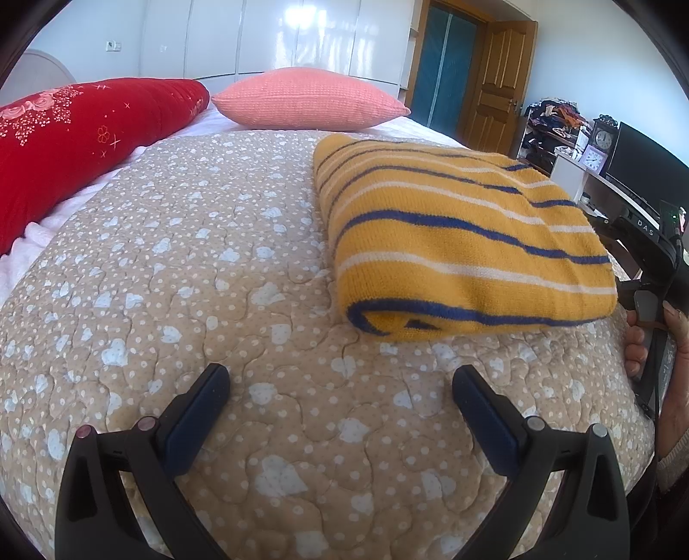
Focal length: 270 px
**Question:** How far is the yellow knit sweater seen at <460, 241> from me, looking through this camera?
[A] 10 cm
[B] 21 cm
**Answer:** A

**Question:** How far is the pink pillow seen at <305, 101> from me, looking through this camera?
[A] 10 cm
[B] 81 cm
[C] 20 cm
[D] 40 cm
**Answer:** D

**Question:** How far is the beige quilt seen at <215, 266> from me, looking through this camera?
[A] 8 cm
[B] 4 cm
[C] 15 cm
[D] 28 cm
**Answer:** C

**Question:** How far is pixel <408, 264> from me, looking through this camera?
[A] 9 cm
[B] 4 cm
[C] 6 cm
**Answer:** A

